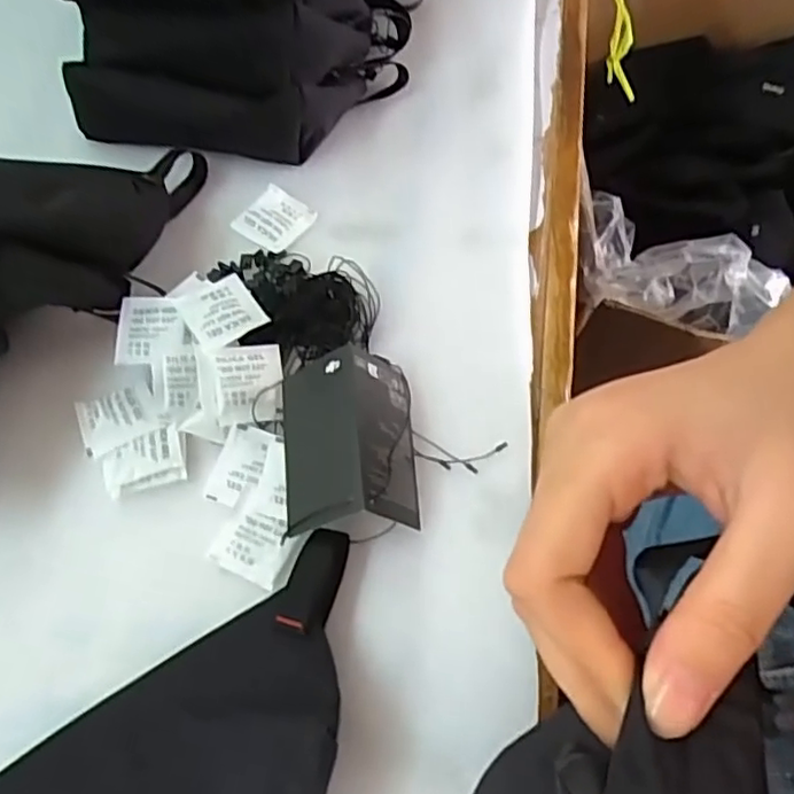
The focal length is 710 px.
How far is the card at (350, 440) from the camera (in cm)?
35.8
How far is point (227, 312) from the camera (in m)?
0.391
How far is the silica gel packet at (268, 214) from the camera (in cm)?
44.2
